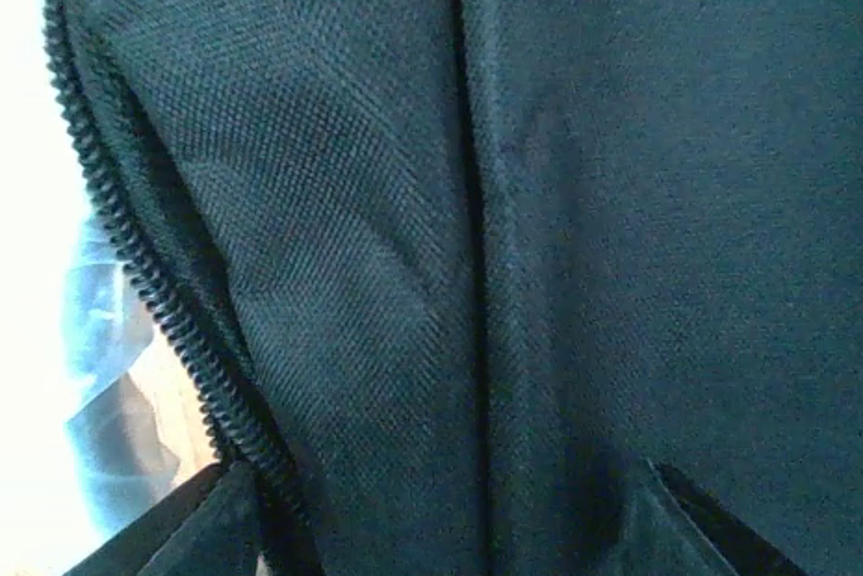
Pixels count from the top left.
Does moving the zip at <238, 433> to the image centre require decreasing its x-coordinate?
no
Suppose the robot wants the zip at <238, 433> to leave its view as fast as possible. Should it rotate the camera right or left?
right
